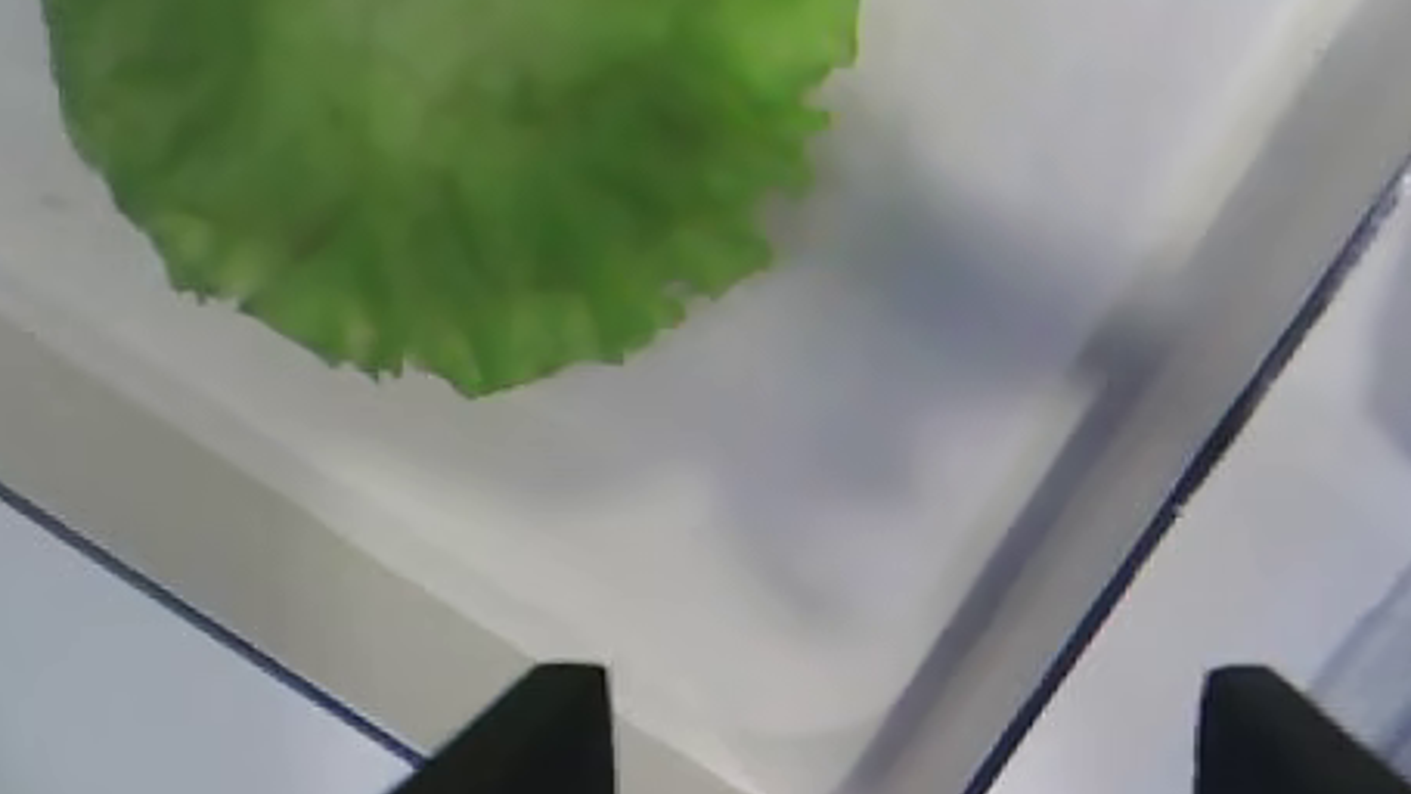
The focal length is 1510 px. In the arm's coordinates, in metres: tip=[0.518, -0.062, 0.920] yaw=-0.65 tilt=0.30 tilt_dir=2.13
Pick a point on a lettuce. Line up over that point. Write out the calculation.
Lettuce: at (451, 35)
Spot straight below the gripper: (1099, 431)
Error right in the picture ≈ -0.083 m
Error up in the picture ≈ 0.053 m
Picture right, in the arm's axes = (cos(yaw), sin(yaw)) = (cos(-0.65), sin(-0.65)) = (0.796, -0.605)
Picture up, in the arm's axes = (-sin(yaw), cos(yaw)) = (0.605, 0.796)
Move = error right · picture right + error up · picture up = -0.083 · (0.796, -0.605) + 0.053 · (0.605, 0.796) = (-0.034, 0.092) m
New position = tip + move = (0.518, -0.062) + (-0.034, 0.092) = (0.484, 0.030) m
Distance to move = √((-0.034)² + 0.092²) = 0.098 m
Lined up before moving (within 0.02 m)? 0.098 ≥ 0.02, so no
